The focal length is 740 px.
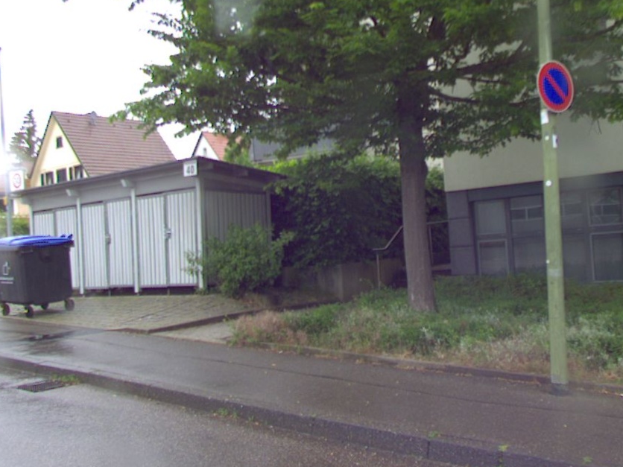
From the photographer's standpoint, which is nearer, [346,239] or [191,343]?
[191,343]

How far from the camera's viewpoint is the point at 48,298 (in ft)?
40.6

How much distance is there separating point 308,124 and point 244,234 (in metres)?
2.92

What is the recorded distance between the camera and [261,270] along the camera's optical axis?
39.1 ft

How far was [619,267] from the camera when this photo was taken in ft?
39.4

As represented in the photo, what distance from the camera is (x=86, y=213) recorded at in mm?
14589

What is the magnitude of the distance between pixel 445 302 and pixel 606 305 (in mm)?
1887

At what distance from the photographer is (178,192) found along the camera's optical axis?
47.2 feet

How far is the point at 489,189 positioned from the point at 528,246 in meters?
1.19

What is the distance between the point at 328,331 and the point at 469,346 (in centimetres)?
193

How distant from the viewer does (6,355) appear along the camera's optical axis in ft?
29.5

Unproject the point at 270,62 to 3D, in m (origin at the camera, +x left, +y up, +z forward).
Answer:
(0.49, 1.98, 8.84)

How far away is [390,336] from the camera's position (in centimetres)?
787

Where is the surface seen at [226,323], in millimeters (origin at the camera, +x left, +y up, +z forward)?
(1256, -1289, 10964)

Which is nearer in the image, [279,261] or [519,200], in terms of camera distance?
[279,261]

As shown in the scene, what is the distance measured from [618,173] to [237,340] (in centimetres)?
673

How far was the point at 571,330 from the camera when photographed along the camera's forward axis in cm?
745

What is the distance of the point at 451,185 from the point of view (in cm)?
1347

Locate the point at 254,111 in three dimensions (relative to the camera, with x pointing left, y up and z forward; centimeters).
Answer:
(74, 154, 963)

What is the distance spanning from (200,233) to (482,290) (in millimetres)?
4722

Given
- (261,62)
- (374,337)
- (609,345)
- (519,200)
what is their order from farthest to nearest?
(519,200), (261,62), (374,337), (609,345)

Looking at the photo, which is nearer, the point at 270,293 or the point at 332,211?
the point at 270,293

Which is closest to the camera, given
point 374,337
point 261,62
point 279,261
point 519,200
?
point 374,337
